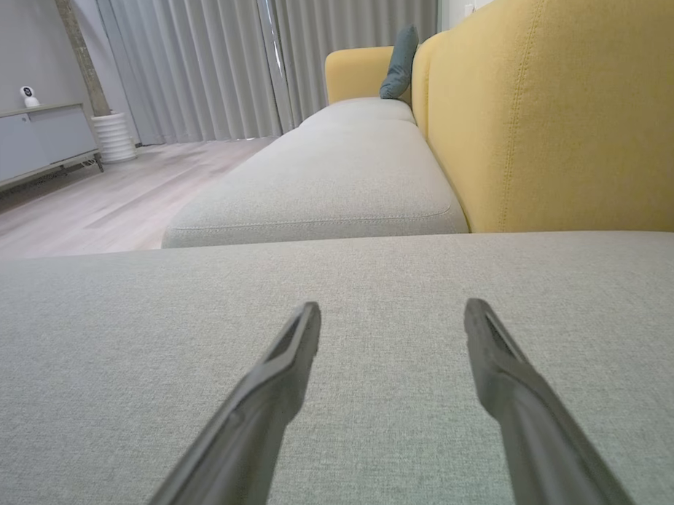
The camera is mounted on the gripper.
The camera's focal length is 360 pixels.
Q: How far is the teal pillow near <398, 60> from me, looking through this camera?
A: 224.1 centimeters
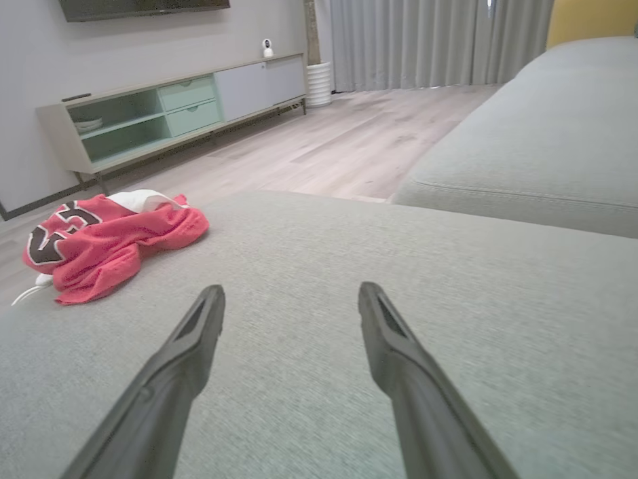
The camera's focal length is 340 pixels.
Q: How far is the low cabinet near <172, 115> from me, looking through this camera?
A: 208.0 centimeters
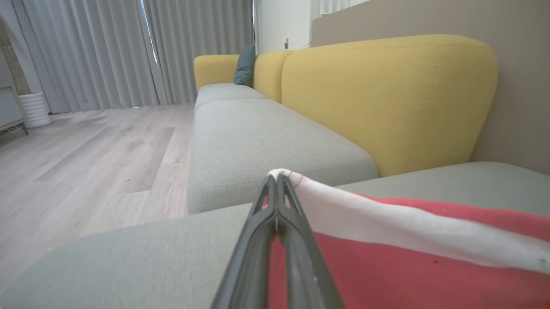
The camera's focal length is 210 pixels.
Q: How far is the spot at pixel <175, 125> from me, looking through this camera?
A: 219.8 centimeters
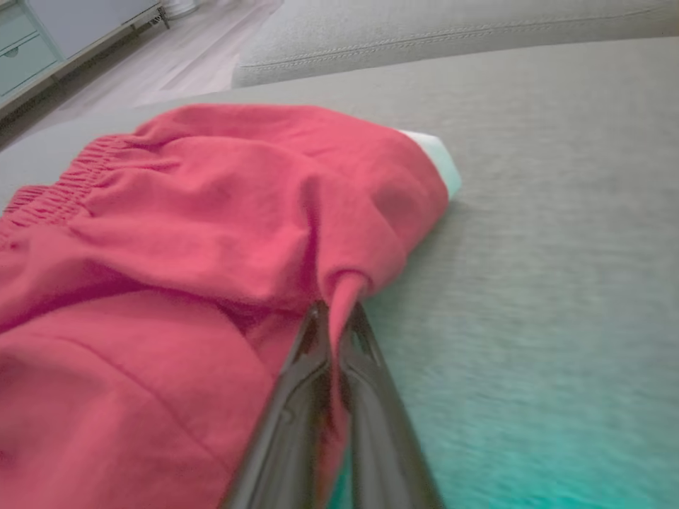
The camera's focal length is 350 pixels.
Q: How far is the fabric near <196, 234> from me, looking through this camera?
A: 9.9 centimeters
